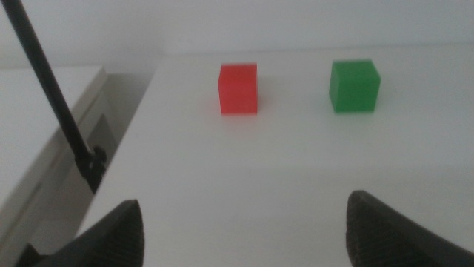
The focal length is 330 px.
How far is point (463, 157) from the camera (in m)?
0.371
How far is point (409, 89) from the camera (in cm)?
48.3
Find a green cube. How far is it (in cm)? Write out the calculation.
Position in the image: (355, 86)
Edges: (354, 60), (354, 113)
Span in the image = 113 - 60 = 53 px
True span: about 7.1 cm
Distance from the camera = focal length * true span / span in the image = 330 * 7.1 / 53 = 44.2 cm
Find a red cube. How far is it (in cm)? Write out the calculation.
Position in the image: (237, 88)
Edges: (237, 63), (238, 115)
Span in the image = sqrt((238 - 237)^2 + (115 - 63)^2) = 52 px
True span: about 7.2 cm
Distance from the camera = focal length * true span / span in the image = 330 * 7.2 / 52 = 45.7 cm
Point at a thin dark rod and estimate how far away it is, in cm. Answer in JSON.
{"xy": [55, 100], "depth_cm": 42.0}
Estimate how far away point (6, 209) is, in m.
0.352
